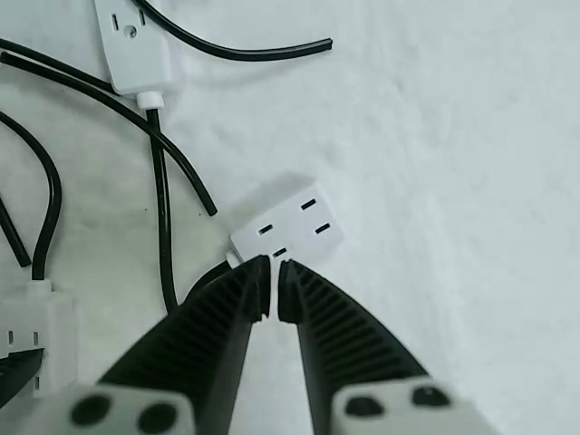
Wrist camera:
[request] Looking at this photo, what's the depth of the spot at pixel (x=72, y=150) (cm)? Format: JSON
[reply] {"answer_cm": 20}
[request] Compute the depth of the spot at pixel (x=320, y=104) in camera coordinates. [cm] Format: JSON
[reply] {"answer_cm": 19}
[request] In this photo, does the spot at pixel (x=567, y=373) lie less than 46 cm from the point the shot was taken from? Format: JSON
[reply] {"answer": true}
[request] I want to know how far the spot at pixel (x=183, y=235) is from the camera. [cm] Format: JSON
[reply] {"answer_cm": 20}
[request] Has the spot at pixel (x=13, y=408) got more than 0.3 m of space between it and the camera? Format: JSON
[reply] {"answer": false}
